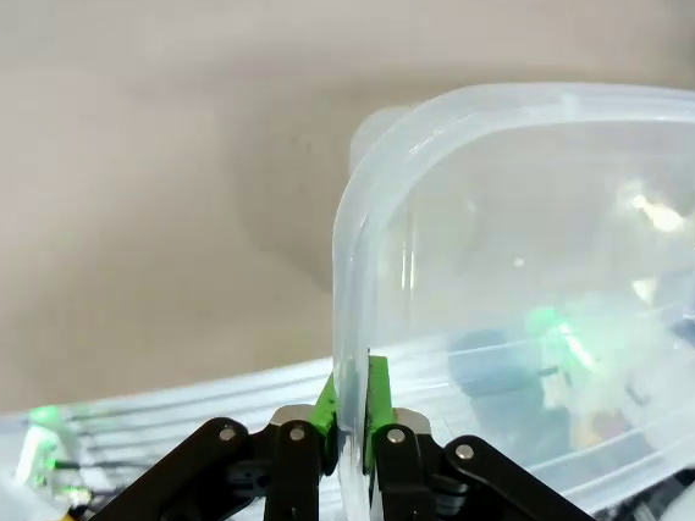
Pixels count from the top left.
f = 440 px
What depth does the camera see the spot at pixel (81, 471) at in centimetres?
46.2

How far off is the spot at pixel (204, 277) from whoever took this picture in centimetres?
26.3

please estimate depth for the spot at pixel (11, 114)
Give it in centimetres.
19.0

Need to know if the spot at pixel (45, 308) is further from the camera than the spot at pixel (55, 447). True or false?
false

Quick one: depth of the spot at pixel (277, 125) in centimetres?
23.0

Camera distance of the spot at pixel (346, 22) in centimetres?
21.1

